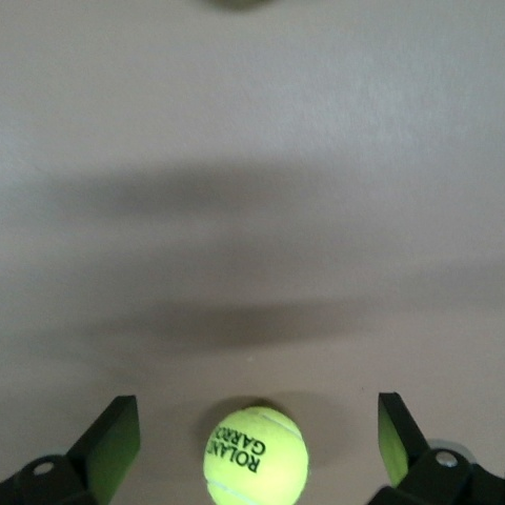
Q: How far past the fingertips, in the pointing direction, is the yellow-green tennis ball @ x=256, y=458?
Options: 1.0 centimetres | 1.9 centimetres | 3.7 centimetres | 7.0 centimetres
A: 7.0 centimetres
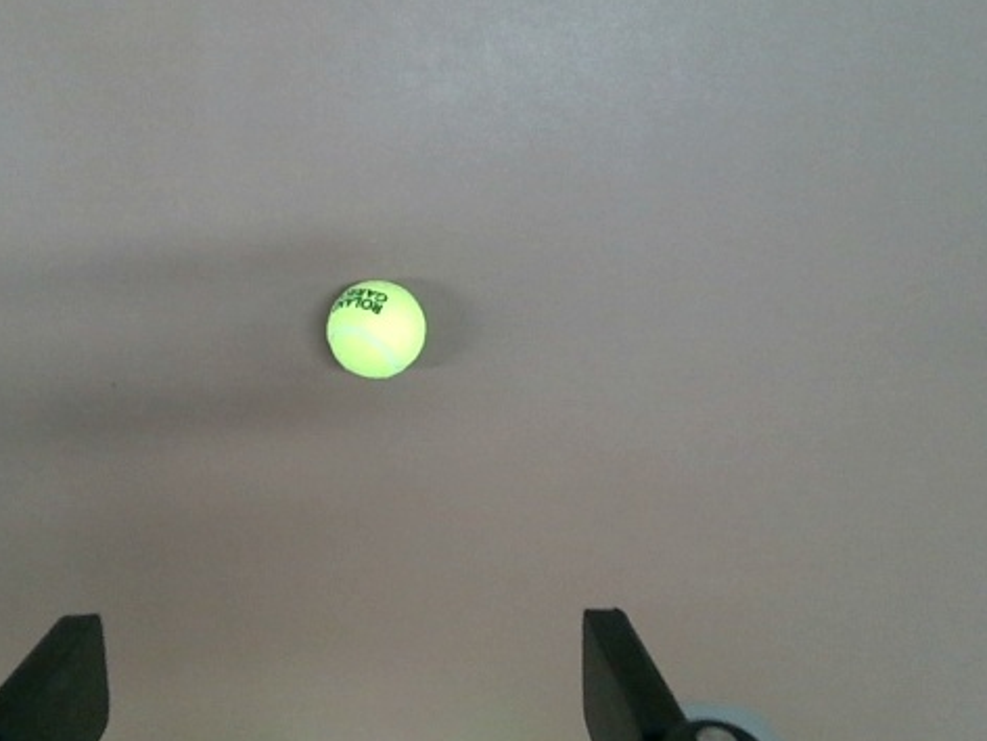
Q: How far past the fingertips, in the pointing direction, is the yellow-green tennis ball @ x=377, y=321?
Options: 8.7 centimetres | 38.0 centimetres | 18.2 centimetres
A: 38.0 centimetres
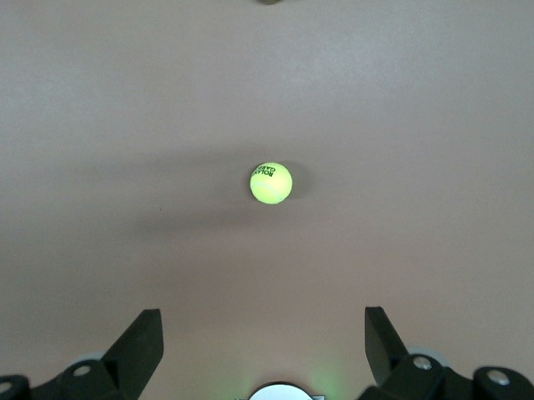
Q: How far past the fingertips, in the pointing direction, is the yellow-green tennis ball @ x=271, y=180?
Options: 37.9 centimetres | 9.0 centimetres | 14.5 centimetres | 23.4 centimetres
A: 37.9 centimetres
